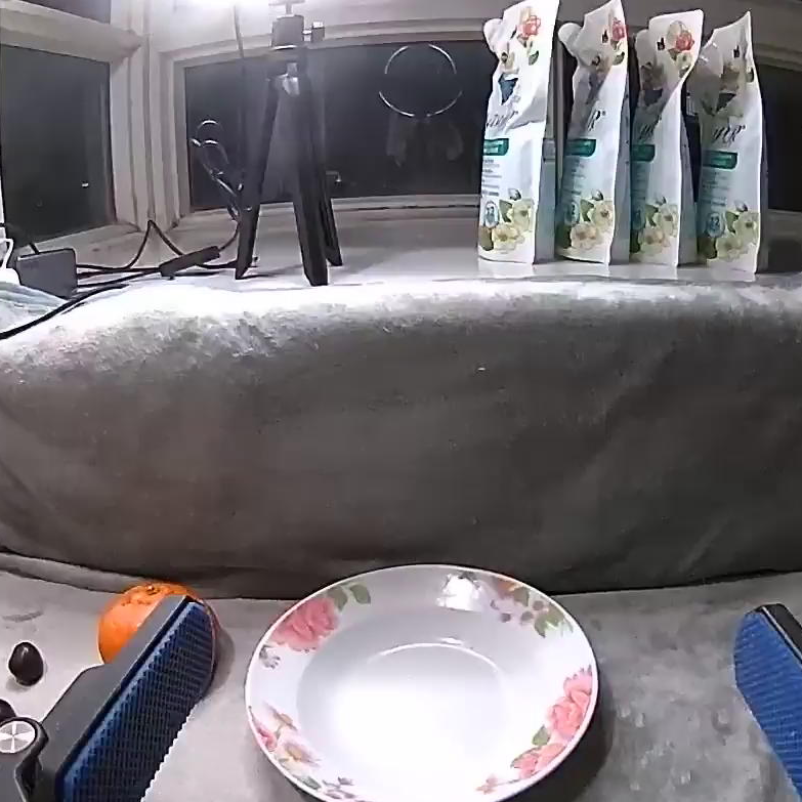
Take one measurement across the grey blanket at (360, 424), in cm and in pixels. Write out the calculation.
True span ≈ 17.6 cm
Endpoints: (358, 283), (364, 567)
Span in pixels = √((364 − 358)² + (567 − 283)²) = 284 px
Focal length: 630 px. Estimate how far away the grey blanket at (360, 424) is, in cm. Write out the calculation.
Depth = focal length × true span / span in pixels = 630 × 17.6 / 284 = 39.0 cm
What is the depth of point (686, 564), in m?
0.391
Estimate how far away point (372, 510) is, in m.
0.374
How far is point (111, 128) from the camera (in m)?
0.907
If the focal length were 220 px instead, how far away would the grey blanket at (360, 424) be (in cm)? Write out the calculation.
Depth = focal length × true span / span in pixels = 220 × 17.6 / 284 = 13.6 cm
